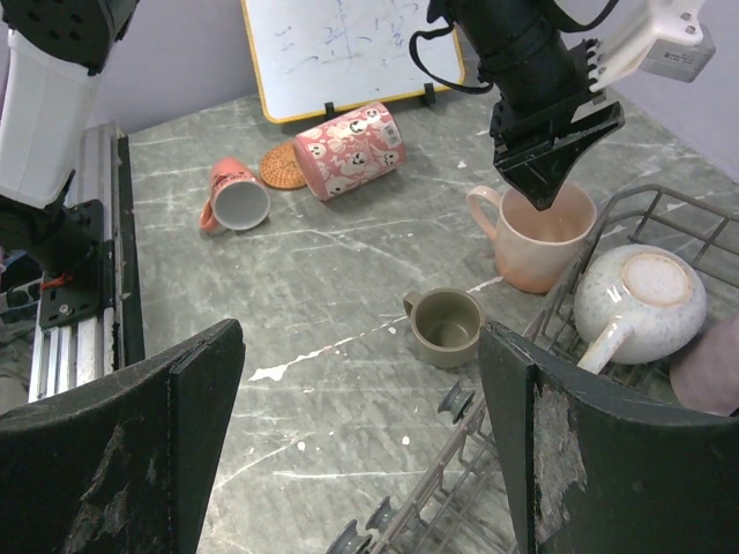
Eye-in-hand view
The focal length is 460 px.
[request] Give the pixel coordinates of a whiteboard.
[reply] (x=336, y=47)
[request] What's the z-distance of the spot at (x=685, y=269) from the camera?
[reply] The camera is 35.8 centimetres from the spot at (x=685, y=269).
